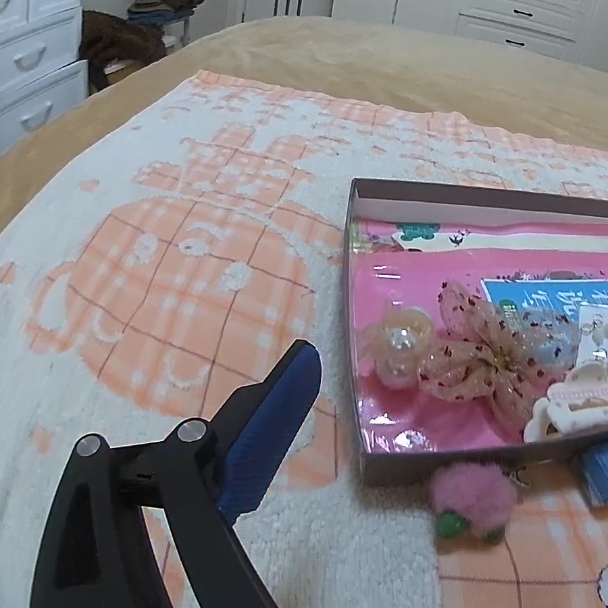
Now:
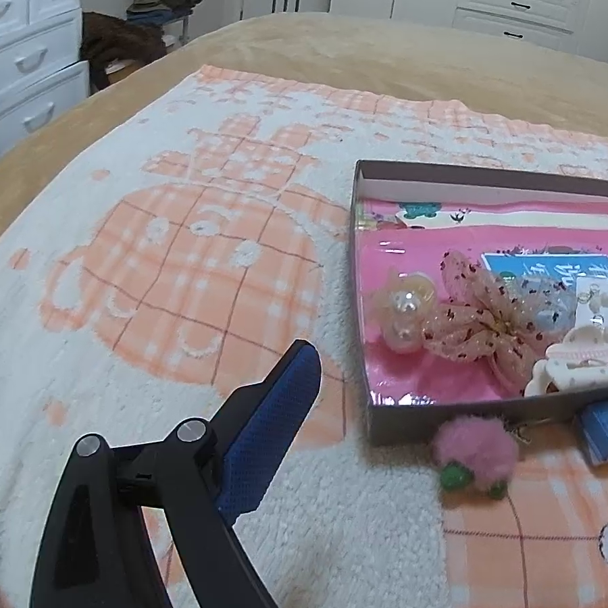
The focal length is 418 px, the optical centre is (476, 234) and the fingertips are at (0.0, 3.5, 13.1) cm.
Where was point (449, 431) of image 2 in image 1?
[445, 478]
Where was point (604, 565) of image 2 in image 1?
out of view
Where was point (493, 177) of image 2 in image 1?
[494, 197]
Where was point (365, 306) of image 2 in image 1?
[359, 338]
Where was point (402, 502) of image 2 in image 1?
[396, 548]
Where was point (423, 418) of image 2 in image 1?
[418, 464]
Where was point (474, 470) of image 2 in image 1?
[471, 519]
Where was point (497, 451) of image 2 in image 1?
[495, 498]
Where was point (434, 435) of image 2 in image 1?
[430, 478]
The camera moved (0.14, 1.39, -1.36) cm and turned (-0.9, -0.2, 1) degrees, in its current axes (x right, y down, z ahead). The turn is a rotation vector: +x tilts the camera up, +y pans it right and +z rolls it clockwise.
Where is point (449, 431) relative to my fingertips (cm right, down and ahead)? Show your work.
Match in image 1: (445, 478)
Lens distortion: too large to triangulate
Depth ≈ 16.8 cm
Right of the camera ≈ -1.2 cm
Down from the camera ≈ 8.6 cm
Offset = (right, down, depth) - fingertips = (-1.2, 8.6, 16.8) - (0.0, 3.5, 13.1) = (-1.2, 5.1, 3.7) cm
Between the fingers? no
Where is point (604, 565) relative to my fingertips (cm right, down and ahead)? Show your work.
Match in image 1: out of view, so can't triangulate
Depth ≈ 14.3 cm
Right of the camera ≈ 6.0 cm
Down from the camera ≈ 15.5 cm
Offset = (right, down, depth) - fingertips = (6.0, 15.5, 14.3) - (0.0, 3.5, 13.1) = (6.0, 12.0, 1.2) cm
Between the fingers? no
